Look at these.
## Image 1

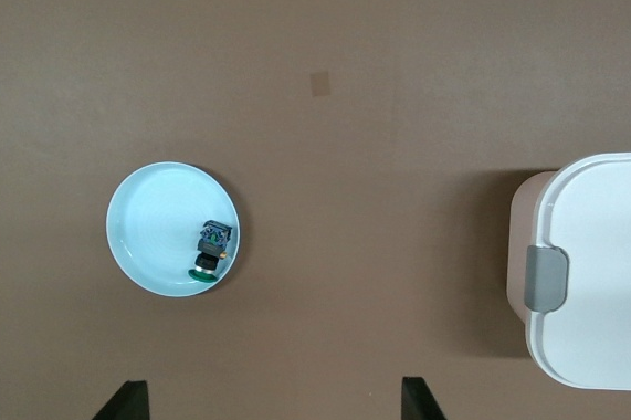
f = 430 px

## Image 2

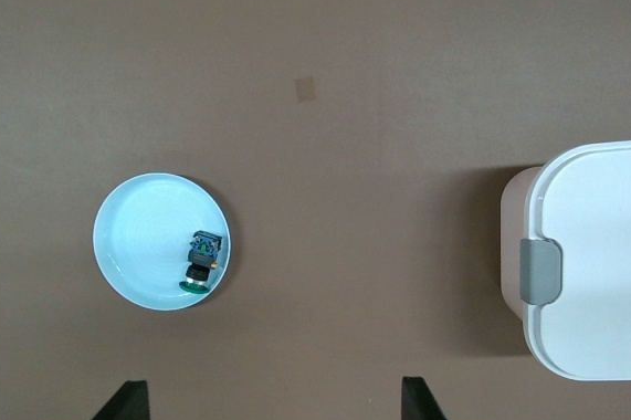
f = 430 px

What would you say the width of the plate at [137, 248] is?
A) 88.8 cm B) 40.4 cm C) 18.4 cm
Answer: C)
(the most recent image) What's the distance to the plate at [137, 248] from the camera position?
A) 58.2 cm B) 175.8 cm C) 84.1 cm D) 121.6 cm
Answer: A)
